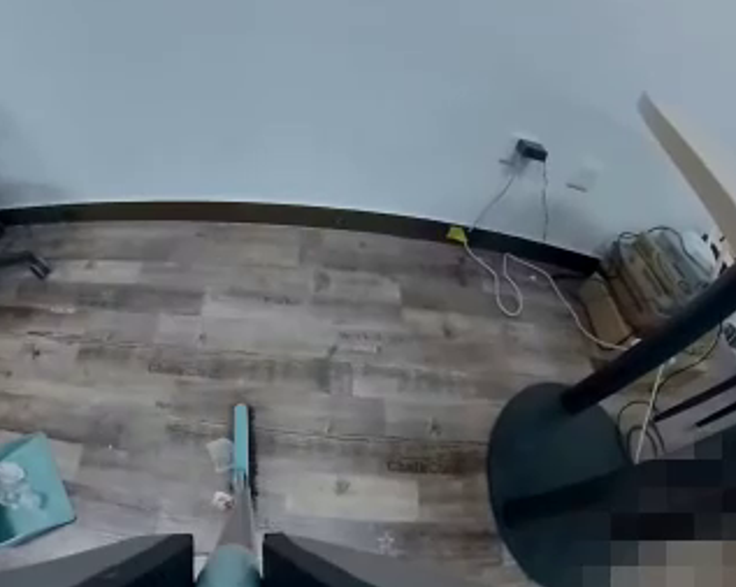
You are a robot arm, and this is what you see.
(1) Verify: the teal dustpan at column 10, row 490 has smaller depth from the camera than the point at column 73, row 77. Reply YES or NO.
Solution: YES.
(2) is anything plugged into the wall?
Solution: Yes, a black adapter
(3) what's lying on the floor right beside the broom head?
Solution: Crumpled white scraps
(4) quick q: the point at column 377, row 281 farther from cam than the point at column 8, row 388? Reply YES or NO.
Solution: YES.
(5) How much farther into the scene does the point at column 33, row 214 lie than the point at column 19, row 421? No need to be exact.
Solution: 32 centimeters.
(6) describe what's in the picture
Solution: A gripper's view of a wood-look floor with a teal broom sweeping white scraps near a teal dustpan, plus a round dark table base and cables by a pale wall.
